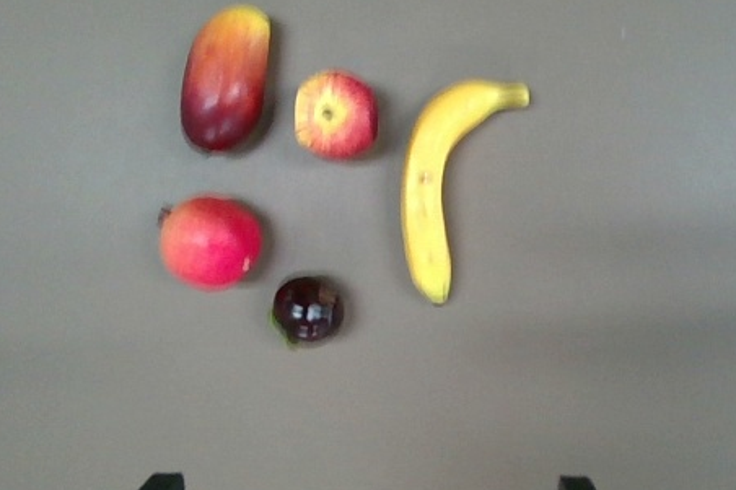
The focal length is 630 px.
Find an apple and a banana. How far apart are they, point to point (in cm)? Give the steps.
Apple: at (334, 113), depth ≈ 48.4 cm
Banana: at (468, 101), depth ≈ 50.7 cm
Gap across the image ≈ 10.6 cm
Depth gap = 50.7 - 48.4 = 2.3 cm
Straight-line distance = √(gap across the image² + depth gap²) = √(10.6² + 2.3²) = 10.8 cm
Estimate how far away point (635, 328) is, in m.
0.55
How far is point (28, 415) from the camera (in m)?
0.60
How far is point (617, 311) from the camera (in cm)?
55.0
